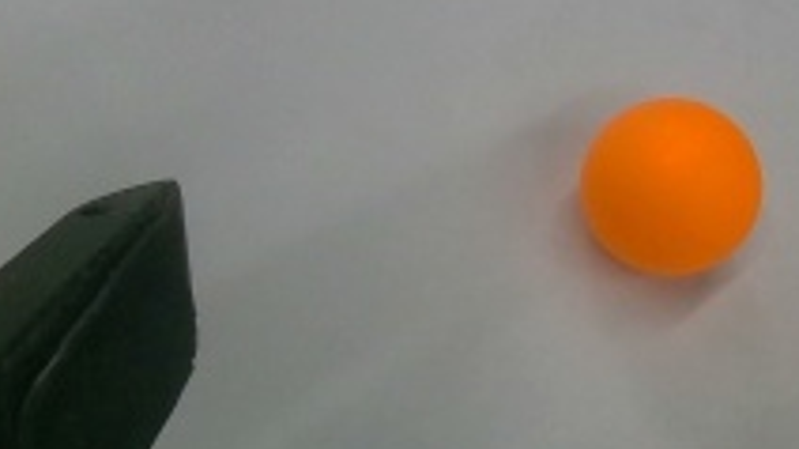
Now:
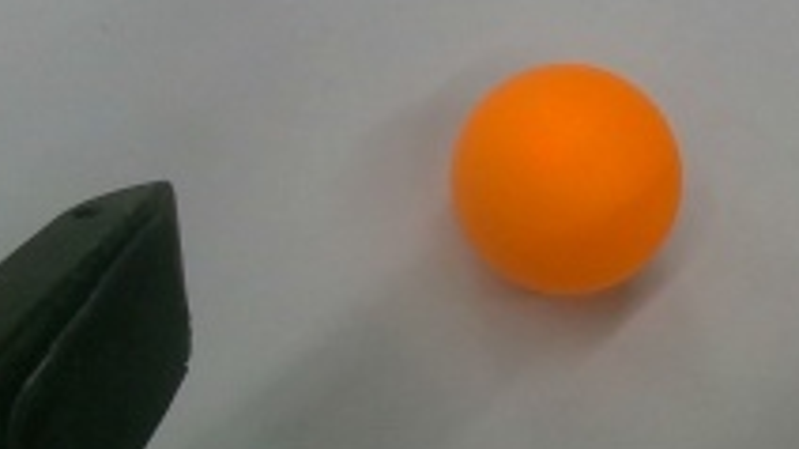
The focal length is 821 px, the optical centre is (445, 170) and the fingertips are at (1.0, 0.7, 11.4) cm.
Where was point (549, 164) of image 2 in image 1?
[664, 175]
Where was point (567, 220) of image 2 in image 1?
[674, 219]
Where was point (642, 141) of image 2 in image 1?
[733, 163]
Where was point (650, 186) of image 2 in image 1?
[736, 198]
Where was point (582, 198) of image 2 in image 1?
[687, 202]
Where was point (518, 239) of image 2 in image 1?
[629, 236]
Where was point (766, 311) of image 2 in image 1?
out of view
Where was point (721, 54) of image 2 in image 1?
[782, 103]
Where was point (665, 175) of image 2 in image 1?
[749, 190]
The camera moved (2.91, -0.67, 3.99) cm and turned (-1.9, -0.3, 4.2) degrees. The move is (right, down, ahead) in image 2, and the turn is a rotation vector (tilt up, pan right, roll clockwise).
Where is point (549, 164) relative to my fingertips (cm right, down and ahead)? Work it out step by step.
Match in image 1: (664, 175)
Lens distortion: small
Corrected for the turn = (664, 175) rotated by (1.9, 0.3, -4.2) degrees = (668, 132)
Parallax in x = 668 - 549 = 119 px
Pixels from centre = 668 - 445 = 223 px
Depth = (focal length × move right - pixels from centre × move ahead) / parallax = (821 × 2.91 - 223 × 3.99) / 119 = (2389.11 - 889.77) / 119 = 1499.34 / 119 = 12.6 cm
Right of the camera = (x - centre x) × depth / focal length = (549 - 445) × 12.6 / 821 = 1.6 cm
Down from the camera = (y - centre y) × depth / focal length = (164 - 170) × 12.6 / 821 = -0.1 cm
From the fingertips = (right, down, depth) - fingertips = (1.6, -0.1, 12.6) - (1.0, 0.7, 11.4) = (0.6, -0.8, 1.2) cm
Between the fingers? maybe
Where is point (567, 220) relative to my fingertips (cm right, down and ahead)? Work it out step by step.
Match in image 1: (674, 219)
Lens distortion: small
Corrected for the turn = (674, 219) rotated by (1.9, 0.3, -4.2) degrees = (680, 175)
Parallax in x = 680 - 567 = 113 px
Pixels from centre = 680 - 445 = 235 px
Depth = (focal length × move right - pixels from centre × move ahead) / parallax = (821 × 2.91 - 235 × 3.99) / 113 = (2389.11 - 937.65) / 113 = 1451.46 / 113 = 12.8 cm
Right of the camera = (x - centre x) × depth / focal length = (567 - 445) × 12.8 / 821 = 1.9 cm
Down from the camera = (y - centre y) × depth / focal length = (220 - 170) × 12.8 / 821 = 0.8 cm
From the fingertips = (right, down, depth) - fingertips = (1.9, 0.8, 12.8) - (1.0, 0.7, 11.4) = (0.9, 0.1, 1.4) cm
Between the fingers? maybe
